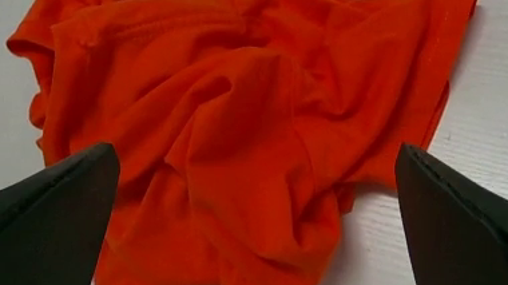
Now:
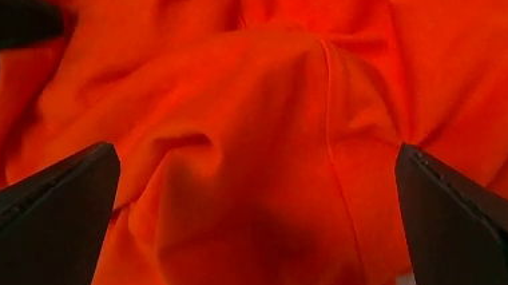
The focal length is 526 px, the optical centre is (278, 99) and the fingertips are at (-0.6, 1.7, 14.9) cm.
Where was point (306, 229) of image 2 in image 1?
[277, 161]
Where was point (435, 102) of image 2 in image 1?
[351, 89]
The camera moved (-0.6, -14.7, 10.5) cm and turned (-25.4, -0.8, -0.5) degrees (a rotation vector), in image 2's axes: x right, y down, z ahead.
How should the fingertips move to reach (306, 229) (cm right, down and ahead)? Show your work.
In image 1: (277, 161)
Lens distortion: small
Without the rotation = (277, 161) rotated by (25.4, 0.8, 0.5) degrees = (285, -79)
Parallax in y = -79 - 229 = -308 px
Pixels from centre = -79 - 99 = -178 px
Depth = (focal length × move down - pixels from centre × move ahead) / parallax = (526 × (-14.7) - (-178) × 10.5) / (-308) = (-7732.2 - (-1869)) / (-308) = -5863.2 / (-308) = 19.0 cm
Right of the camera = (x - centre x) × depth / focal length = (306 - 278) × 19.0 / 526 = 1.0 cm
Down from the camera = (y - centre y) × depth / focal length = (229 - 99) × 19.0 / 526 = 4.7 cm
Offset = (right, down, depth) - fingertips = (1.0, 4.7, 19.0) - (-0.6, 1.7, 14.9) = (1.6, 3.0, 4.1) cm
Between the fingers? no
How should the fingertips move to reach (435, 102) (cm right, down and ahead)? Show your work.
In image 1: (351, 89)
Lens distortion: small
Without the rotation = (351, 89) rotated by (25.4, 0.8, 0.5) degrees = (369, -163)
Parallax in y = -163 - 102 = -265 px
Pixels from centre = -163 - 99 = -262 px
Depth = (focal length × move down - pixels from centre × move ahead) / parallax = (526 × (-14.7) - (-262) × 10.5) / (-265) = (-7732.2 - (-2751)) / (-265) = -4981.2 / (-265) = 18.8 cm
Right of the camera = (x - centre x) × depth / focal length = (435 - 278) × 18.8 / 526 = 5.6 cm
Down from the camera = (y - centre y) × depth / focal length = (102 - 99) × 18.8 / 526 = 0.1 cm
Offset = (right, down, depth) - fingertips = (5.6, 0.1, 18.8) - (-0.6, 1.7, 14.9) = (6.2, -1.6, 3.9) cm
Between the fingers? no
